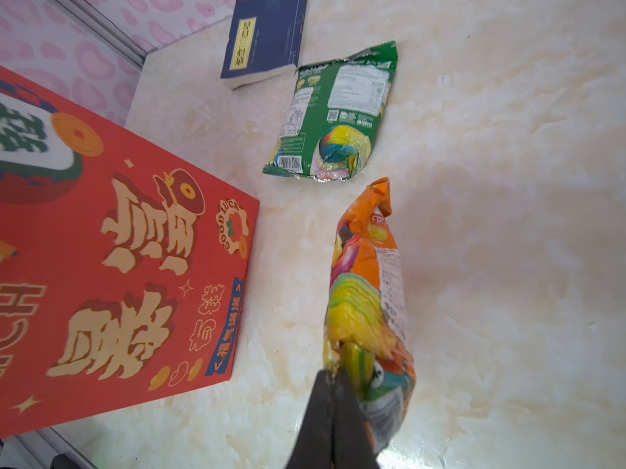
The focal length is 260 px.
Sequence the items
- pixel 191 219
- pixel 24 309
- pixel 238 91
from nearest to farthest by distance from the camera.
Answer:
pixel 24 309 < pixel 191 219 < pixel 238 91

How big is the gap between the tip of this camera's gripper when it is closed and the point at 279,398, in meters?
0.214

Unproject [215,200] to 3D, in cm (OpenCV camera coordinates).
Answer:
(-9.7, -3.2, 27.3)

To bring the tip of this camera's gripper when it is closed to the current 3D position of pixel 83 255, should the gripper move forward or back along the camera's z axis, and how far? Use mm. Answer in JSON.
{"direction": "forward", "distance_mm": 74}

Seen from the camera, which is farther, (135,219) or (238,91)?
(238,91)

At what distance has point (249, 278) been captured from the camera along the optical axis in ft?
1.085

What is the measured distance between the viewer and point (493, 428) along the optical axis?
185mm

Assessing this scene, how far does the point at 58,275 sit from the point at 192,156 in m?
0.328

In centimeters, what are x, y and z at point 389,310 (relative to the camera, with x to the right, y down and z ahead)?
(3.3, 3.0, 10.8)

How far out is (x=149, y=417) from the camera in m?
0.357

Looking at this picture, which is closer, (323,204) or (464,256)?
(464,256)

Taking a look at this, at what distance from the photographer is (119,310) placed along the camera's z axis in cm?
19.0

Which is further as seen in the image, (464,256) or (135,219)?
(464,256)

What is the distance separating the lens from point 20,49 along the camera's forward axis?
53.3 cm

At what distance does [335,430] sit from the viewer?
66mm

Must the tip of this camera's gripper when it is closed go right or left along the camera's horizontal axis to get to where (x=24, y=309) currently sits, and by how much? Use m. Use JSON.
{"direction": "left", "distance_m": 0.157}

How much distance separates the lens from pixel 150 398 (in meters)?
0.231

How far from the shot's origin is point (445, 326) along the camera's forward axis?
0.215m

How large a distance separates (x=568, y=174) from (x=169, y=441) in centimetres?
49.1

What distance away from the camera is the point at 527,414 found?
177 mm

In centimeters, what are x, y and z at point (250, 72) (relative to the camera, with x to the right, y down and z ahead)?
(-9.2, -22.8, 40.3)

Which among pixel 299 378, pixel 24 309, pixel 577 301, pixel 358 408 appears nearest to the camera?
pixel 358 408

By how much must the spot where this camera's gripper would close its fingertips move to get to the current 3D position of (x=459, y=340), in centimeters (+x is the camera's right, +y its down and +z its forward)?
(11.5, 3.1, 11.4)

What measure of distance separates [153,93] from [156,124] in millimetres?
88

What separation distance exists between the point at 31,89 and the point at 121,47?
0.663m

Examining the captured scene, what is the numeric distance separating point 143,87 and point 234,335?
0.579 m

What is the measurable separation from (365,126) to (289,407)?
282 mm
